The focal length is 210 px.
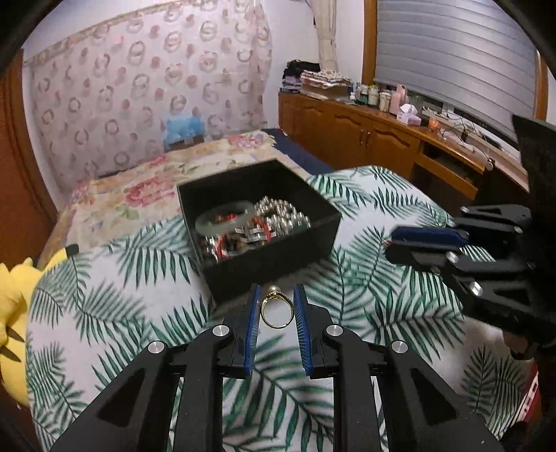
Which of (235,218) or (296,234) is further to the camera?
(235,218)

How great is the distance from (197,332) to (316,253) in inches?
5.20

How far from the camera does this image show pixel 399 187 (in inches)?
13.08

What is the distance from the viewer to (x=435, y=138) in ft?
2.83

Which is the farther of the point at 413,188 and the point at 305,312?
the point at 413,188

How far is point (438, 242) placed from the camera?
114mm

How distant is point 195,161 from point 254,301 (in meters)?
1.14

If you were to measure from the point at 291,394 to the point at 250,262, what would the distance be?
0.11 m

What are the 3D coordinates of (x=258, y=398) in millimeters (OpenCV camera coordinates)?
(-14, 120, 125)

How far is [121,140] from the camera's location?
136.6 cm

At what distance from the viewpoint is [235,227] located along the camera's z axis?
21.3 centimetres

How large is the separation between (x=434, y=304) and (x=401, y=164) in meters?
1.19

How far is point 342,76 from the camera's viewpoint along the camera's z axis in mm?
1362

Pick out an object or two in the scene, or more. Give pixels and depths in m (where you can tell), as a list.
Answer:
- black box (271, 267): 0.183 m
- gold ring (276, 310)
- table (104, 313): 0.160 m
- pale green bangle (224, 218)

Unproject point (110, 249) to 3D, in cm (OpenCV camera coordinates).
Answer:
(-22.3, 1.7, 22.1)

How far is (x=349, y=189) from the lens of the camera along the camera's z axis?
320mm

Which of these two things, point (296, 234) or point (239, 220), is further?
point (239, 220)

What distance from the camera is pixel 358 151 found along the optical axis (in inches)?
53.07
